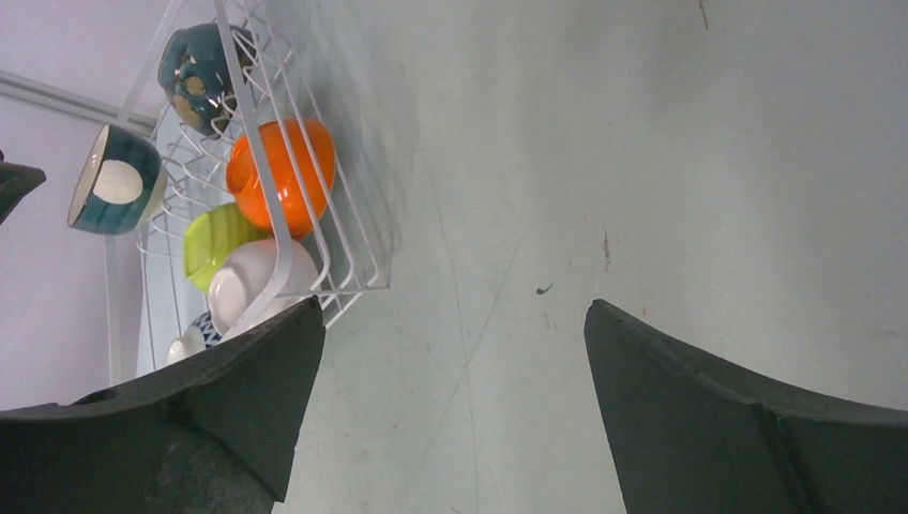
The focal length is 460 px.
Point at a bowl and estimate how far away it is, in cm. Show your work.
Pixel: (121, 186)
Endpoints: (106, 234), (138, 136)
Apparent span = √((138 - 106)² + (234 - 136)²) = 103 px
True span ≈ 10.2 cm
Distance from the camera = focal length · true span / apparent span = 460 · 10.2 / 103 = 45.6 cm
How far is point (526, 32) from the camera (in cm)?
32.6
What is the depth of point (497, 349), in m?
0.30
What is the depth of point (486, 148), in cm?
33.4
